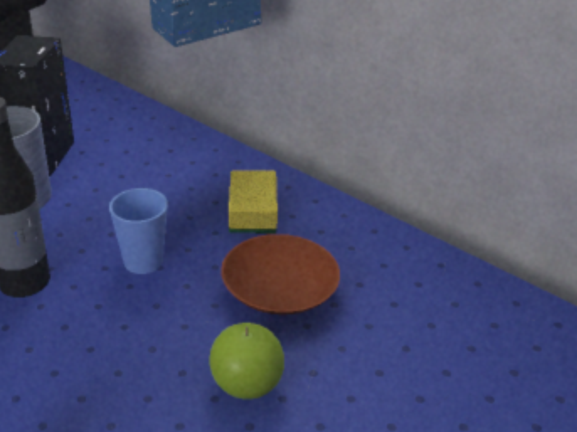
Judging by depth only, is the bottle at [9, 205] nearer to the viewer than the surface at [375, 46]? Yes or no? Yes
Camera distance of the surface at [217, 311]? Answer in a sentence. The distance between the lens and the surface at [217, 311] is 87.7 centimetres.
How far is the surface at [58, 207] from me, looking through this camera? Answer in a sentence. The estimated depth of the surface at [58, 207] from the camera is 101.7 centimetres.
What distance is there between the surface at [58, 207] and the bottle at [9, 205]? Answer in a sentence. A string stretched from the surface at [58, 207] to the bottle at [9, 205] would measure 21.1 centimetres.
Work out how far the surface at [375, 46] is from the surface at [310, 46]. Answer in a sentence. The distance separating the surface at [375, 46] and the surface at [310, 46] is roughly 10.4 centimetres.
How far off is the surface at [310, 46] from whoever took this picture? Answer in a sentence. Along the camera's viewing axis, the surface at [310, 46] is 104.8 centimetres out.
